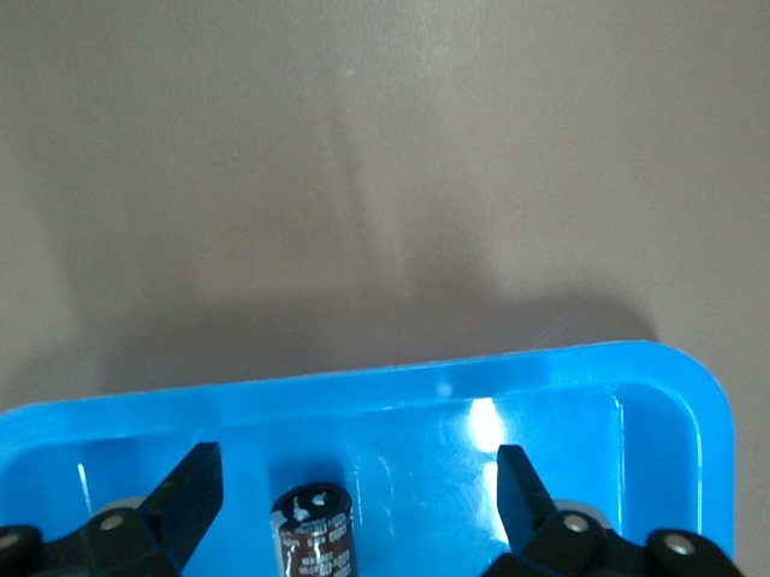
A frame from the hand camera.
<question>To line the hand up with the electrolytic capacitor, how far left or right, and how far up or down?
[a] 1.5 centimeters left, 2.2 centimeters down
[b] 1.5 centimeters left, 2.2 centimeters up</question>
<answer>[a]</answer>
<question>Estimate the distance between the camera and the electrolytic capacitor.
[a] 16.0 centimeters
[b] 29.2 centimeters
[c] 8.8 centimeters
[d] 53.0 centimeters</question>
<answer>[a]</answer>
